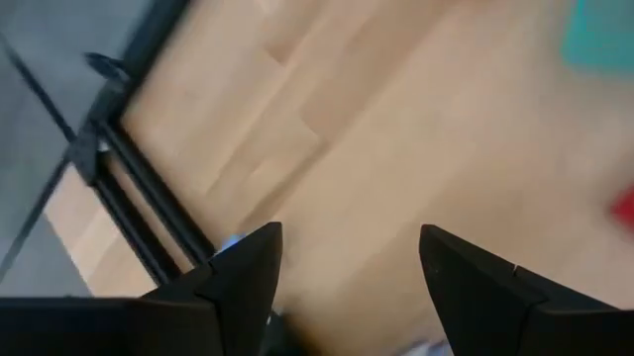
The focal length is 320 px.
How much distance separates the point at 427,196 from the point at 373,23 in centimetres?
15.9

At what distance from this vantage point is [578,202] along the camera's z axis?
0.224m

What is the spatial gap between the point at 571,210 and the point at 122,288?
470 mm

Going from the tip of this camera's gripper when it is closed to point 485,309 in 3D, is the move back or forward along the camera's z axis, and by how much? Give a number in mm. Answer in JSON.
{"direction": "back", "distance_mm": 40}

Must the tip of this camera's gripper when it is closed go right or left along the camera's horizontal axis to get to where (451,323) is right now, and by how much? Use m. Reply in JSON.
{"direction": "right", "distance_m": 0.025}

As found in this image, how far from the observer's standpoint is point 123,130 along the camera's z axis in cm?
39.6

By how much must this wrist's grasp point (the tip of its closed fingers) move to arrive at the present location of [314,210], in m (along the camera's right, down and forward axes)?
(-0.015, 0.008, 0.192)

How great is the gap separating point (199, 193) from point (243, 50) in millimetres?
160

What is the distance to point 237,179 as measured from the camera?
33.5 cm

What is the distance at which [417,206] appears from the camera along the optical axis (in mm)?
266

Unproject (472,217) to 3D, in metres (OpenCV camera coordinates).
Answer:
(0.119, 0.028, 0.250)

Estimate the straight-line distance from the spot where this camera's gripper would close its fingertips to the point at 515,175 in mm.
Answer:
190

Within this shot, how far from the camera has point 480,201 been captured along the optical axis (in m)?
0.248

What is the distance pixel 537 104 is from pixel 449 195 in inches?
3.61

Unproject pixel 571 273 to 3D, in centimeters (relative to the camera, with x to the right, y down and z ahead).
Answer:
(17.8, 6.5, 22.4)

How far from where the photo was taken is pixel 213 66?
34.9cm

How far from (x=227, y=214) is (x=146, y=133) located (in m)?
0.153

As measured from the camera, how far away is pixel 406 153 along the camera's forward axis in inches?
10.64

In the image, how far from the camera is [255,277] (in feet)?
0.251

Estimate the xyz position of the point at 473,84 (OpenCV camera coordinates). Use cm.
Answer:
(12.1, -7.7, 25.2)

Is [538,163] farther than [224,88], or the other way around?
[224,88]

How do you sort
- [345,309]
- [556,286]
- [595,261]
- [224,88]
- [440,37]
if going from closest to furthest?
[556,286], [595,261], [440,37], [345,309], [224,88]

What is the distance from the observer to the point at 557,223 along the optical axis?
228 mm

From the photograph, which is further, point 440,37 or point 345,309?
point 345,309

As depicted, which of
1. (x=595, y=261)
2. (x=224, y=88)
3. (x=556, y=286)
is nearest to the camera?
(x=556, y=286)

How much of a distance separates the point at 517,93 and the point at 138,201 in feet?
1.322

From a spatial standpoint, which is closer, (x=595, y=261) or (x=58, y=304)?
(x=58, y=304)
